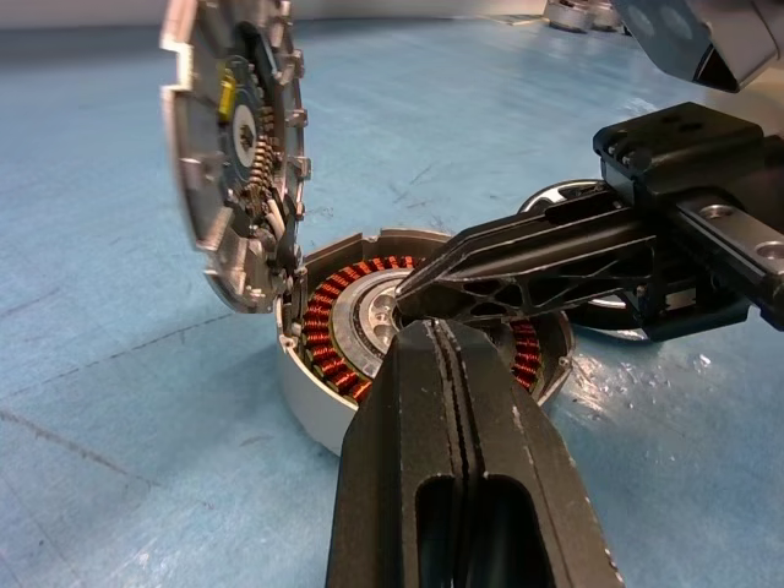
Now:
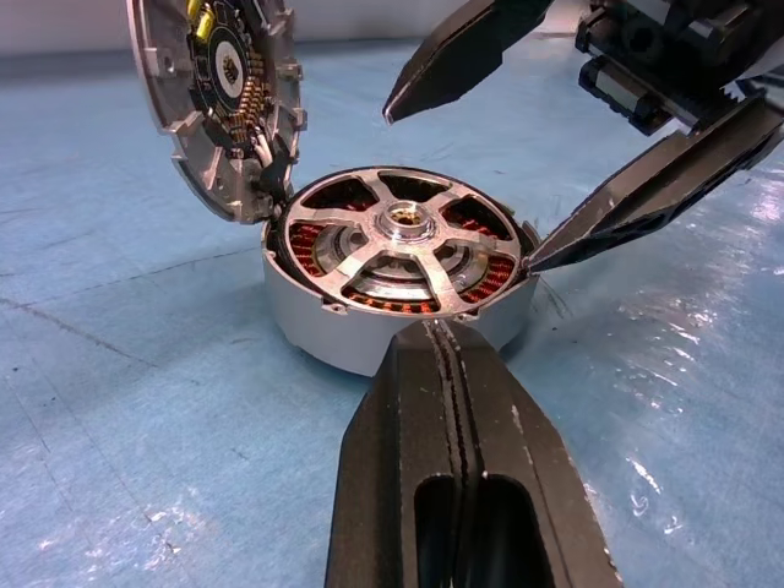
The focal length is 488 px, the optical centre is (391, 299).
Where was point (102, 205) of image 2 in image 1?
[64, 251]
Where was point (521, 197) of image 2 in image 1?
hidden
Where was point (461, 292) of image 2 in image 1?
hidden
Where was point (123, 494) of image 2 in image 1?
out of view
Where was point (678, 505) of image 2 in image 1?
out of view
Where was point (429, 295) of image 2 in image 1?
hidden
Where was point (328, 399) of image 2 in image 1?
hidden
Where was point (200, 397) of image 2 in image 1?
[215, 525]
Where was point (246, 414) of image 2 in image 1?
[271, 544]
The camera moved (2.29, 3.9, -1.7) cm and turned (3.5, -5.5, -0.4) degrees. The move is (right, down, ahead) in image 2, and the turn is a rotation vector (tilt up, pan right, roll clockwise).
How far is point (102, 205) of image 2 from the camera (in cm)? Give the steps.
Same point in image 1: (64, 251)
Lens distortion: small
Corrected for the turn = (64, 251) rotated by (-3.5, 5.5, 0.4) degrees = (129, 281)
Shift in y = 281 - 205 = 76 px
Pixels from centre = 281 - 299 = -18 px
Depth = (focal length * move down - pixels from centre * move ahead) / shift = (488 * 3.9 - (-18) * (-1.7)) / 76 = (1903.2 - 30.6) / 76 = 1872.6 / 76 = 24.6 cm
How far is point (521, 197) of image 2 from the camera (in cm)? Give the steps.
Same point in image 1: hidden, so can't triangulate
Depth ~ 28.9 cm
